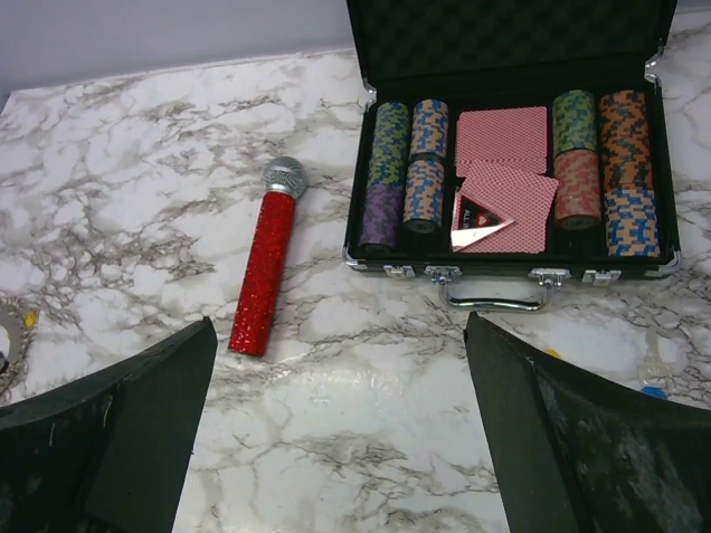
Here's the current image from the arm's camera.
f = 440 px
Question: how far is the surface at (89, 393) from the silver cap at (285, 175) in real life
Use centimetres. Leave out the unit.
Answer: 43.1

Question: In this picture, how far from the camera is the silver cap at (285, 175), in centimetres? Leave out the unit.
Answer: 49.7

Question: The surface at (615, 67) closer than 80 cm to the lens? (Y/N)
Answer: Y

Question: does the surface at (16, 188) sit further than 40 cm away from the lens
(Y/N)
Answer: Y

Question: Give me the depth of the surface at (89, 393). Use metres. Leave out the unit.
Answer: 0.086

